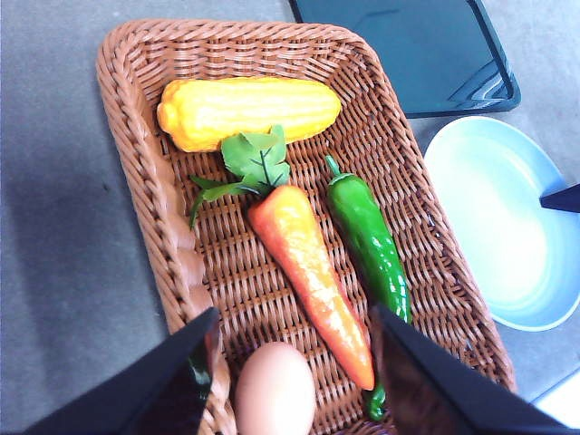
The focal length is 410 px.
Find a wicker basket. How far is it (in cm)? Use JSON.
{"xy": [216, 265], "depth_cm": 26.6}
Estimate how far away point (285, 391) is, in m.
0.22
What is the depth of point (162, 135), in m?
0.27
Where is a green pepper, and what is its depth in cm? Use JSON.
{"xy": [355, 210], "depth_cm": 28.7}
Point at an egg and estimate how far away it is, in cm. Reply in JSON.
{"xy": [275, 390], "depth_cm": 22.1}
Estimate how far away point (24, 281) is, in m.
0.23
